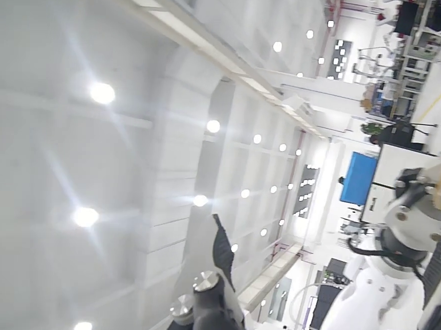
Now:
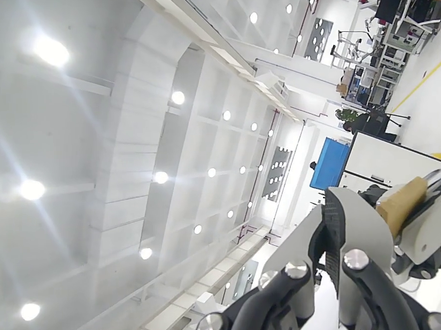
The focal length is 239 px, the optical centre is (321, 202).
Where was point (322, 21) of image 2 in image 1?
[342, 42]
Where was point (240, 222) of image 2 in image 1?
[273, 239]
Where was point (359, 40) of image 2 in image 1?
[379, 55]
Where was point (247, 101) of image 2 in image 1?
[276, 124]
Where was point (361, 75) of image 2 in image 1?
[383, 88]
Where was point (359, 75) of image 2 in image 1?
[382, 89]
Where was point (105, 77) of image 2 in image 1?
[147, 112]
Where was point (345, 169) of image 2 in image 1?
[374, 181]
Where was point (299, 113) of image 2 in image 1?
[325, 131]
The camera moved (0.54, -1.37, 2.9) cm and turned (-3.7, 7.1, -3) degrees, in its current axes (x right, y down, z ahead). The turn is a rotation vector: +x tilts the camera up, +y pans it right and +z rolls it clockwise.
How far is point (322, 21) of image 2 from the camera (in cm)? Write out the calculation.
Same point in image 1: (342, 42)
Lens distortion: too large to triangulate
Depth by eye ≈ 645.4 cm
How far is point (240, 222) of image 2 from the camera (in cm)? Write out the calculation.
Same point in image 1: (273, 239)
Lens distortion: small
Corrected for the turn = (273, 239) rotated by (3.7, -7.1, 3) degrees = (240, 221)
Shift in y = 221 - 222 = -1 px, too small to triangulate
Depth by eye ≈ 691.1 cm
